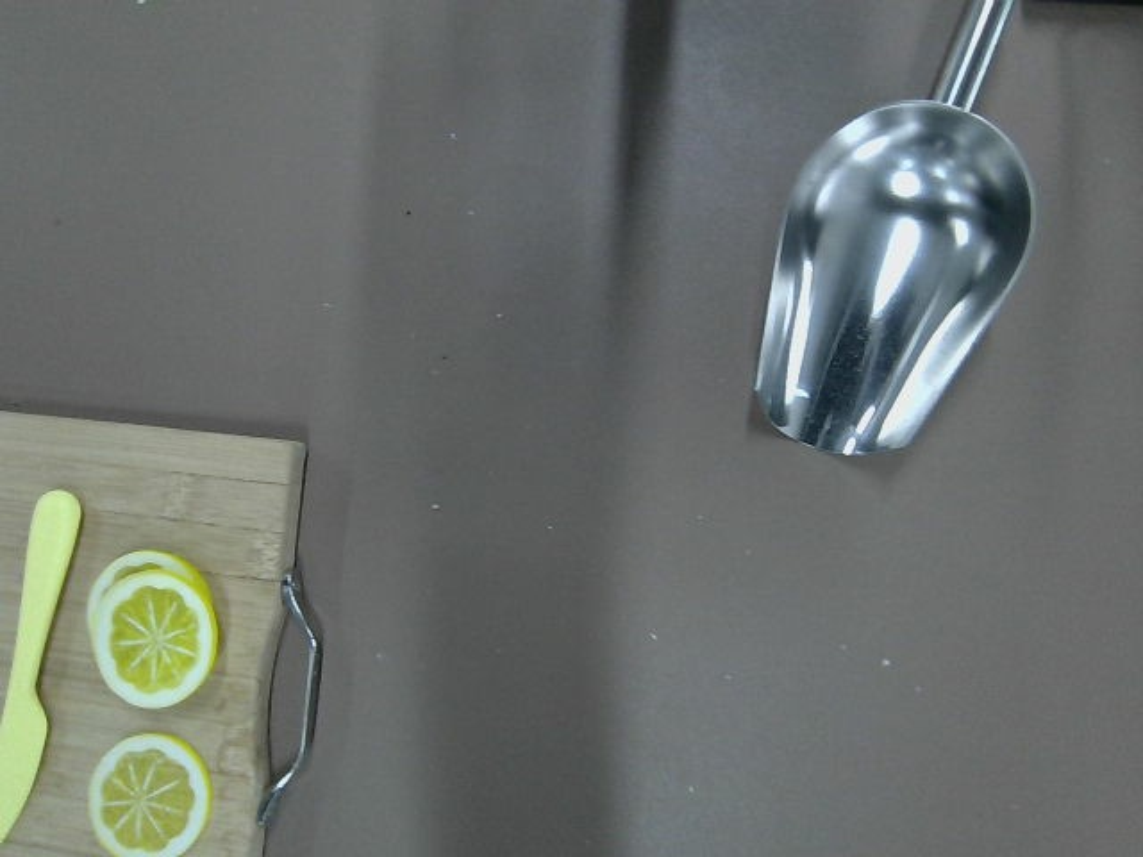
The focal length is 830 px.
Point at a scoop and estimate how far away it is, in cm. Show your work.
Position in the image: (906, 232)
Endpoints: (793, 194), (1025, 252)
Apparent size = √((1025 − 793)² + (252 − 194)²) = 239 px
Real size ≈ 9.7 cm
Depth = focal length × real size / apparent size = 830 × 9.7 / 239 = 33.7 cm
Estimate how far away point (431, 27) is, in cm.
40.6
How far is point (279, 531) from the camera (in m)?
0.382
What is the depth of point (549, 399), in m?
0.389
